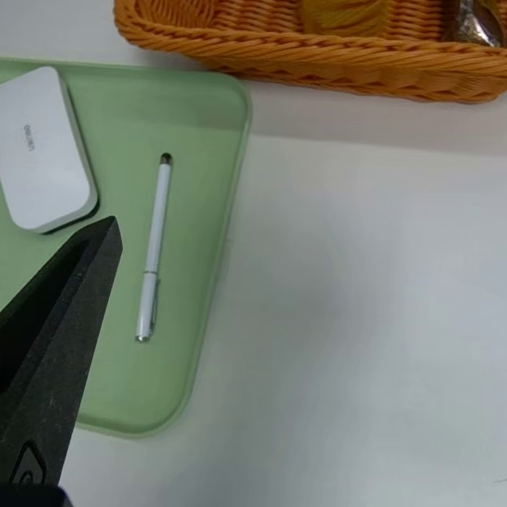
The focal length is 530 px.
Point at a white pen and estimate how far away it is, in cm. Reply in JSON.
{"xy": [149, 291], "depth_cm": 36.0}
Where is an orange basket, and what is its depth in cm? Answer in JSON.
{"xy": [203, 8], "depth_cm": 41.2}
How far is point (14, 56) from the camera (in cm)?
45.3
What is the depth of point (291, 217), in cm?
37.0
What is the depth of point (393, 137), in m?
0.379
